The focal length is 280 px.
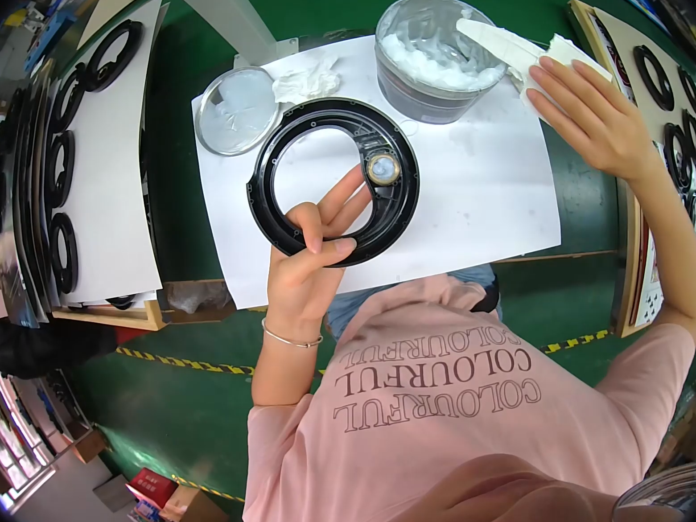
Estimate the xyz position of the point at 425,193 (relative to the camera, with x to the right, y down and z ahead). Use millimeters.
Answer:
(92, -79, 309)

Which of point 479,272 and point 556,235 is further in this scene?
point 479,272

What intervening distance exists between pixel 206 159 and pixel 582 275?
5.186ft

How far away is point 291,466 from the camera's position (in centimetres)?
18.8

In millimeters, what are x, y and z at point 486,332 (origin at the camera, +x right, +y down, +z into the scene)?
(134, 69, 237)

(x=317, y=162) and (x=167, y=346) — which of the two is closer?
(x=317, y=162)

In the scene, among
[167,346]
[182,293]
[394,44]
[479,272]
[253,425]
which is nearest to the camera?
[394,44]

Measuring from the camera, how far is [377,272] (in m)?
0.336

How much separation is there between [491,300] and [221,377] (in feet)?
4.532

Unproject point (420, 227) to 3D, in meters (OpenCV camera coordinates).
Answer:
(0.087, -0.040, 0.318)

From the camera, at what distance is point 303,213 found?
8.22 inches

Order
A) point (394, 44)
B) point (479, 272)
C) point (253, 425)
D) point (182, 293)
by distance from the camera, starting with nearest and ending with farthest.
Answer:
point (394, 44)
point (253, 425)
point (479, 272)
point (182, 293)

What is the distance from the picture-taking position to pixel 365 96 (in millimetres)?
292

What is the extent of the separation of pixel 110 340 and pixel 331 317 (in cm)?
103.3

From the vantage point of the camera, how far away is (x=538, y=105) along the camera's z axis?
16.1 centimetres

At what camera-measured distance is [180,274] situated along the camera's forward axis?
37.9 centimetres

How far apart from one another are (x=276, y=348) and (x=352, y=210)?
16.8cm

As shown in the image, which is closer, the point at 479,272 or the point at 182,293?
the point at 479,272

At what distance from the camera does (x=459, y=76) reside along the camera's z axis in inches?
7.63

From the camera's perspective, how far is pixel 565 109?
0.138m

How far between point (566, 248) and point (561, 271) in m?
1.069

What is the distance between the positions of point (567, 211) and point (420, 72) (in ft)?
0.920

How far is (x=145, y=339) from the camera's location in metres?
1.279
